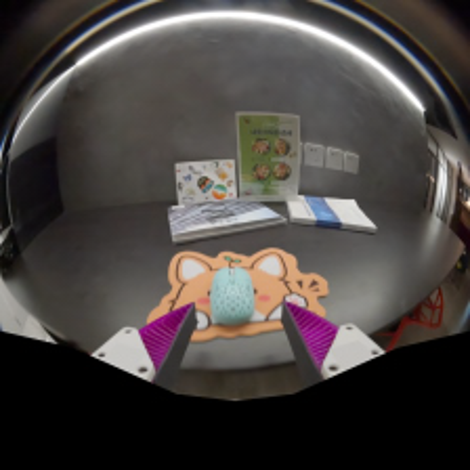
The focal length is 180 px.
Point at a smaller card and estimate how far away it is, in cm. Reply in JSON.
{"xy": [210, 179], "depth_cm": 62.3}
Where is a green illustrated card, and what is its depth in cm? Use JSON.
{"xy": [267, 143], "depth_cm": 54.2}
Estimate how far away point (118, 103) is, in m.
0.465
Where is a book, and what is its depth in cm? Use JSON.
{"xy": [332, 212], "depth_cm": 53.0}
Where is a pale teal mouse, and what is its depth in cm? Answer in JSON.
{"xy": [231, 296], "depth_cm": 22.0}
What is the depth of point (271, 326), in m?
0.215
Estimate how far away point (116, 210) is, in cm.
60.6
